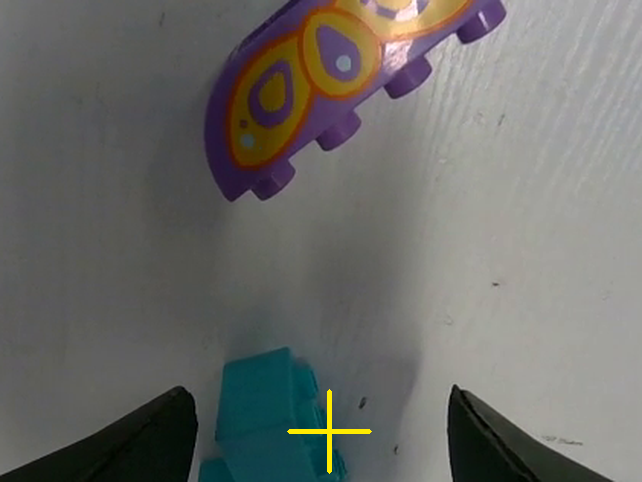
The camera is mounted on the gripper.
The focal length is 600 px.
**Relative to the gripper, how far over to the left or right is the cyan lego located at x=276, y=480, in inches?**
0.4 inches left

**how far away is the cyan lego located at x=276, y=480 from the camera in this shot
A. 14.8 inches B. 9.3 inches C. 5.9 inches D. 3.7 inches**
C. 5.9 inches

